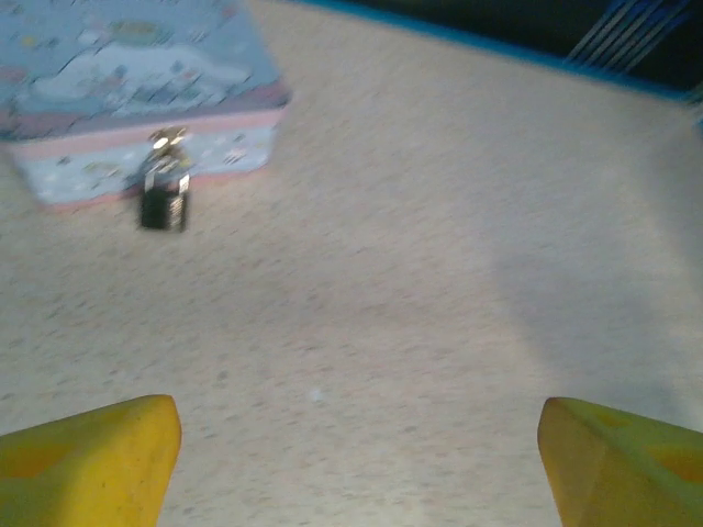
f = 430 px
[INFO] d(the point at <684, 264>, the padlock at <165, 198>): 56.2 centimeters
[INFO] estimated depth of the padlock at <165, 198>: 29.2 centimeters
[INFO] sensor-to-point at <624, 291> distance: 44.3 centimeters
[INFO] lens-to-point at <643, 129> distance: 60.6 centimeters
